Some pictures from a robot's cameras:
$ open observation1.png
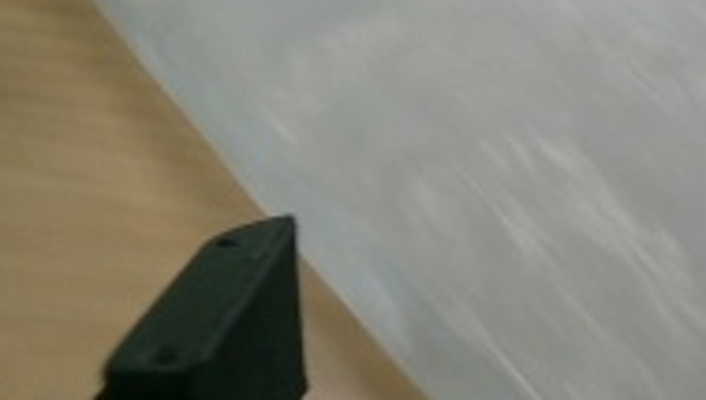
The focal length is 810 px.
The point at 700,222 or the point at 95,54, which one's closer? the point at 700,222
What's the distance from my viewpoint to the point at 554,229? 16.2 centimetres
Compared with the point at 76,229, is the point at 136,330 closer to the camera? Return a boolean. true
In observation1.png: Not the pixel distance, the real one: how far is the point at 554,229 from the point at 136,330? 10.4 centimetres
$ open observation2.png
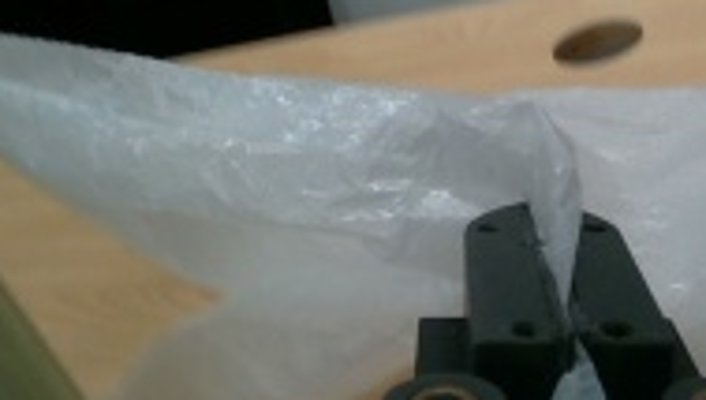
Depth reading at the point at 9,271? 47.6 centimetres
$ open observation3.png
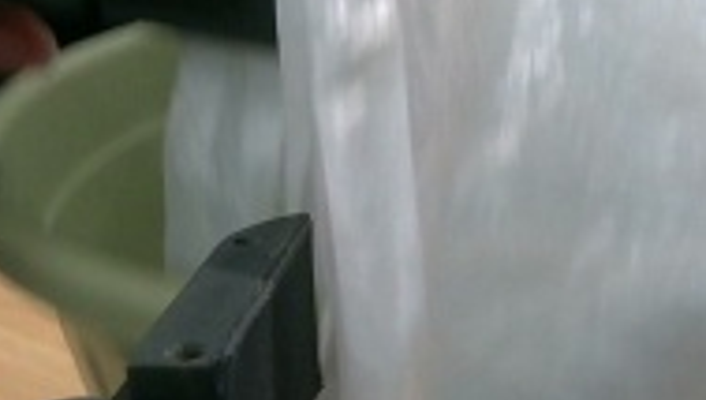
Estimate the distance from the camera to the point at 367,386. 12.4 centimetres
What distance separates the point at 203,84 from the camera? 17.1 centimetres
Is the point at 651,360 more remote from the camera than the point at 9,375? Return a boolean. false
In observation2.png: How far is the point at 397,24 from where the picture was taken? 55.5 centimetres
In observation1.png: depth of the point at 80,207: 19.1 centimetres
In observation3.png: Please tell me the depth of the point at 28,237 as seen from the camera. 16.2 centimetres
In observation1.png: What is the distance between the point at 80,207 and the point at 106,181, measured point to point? 0.8 centimetres
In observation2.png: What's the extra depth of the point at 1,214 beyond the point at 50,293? 11.3 centimetres
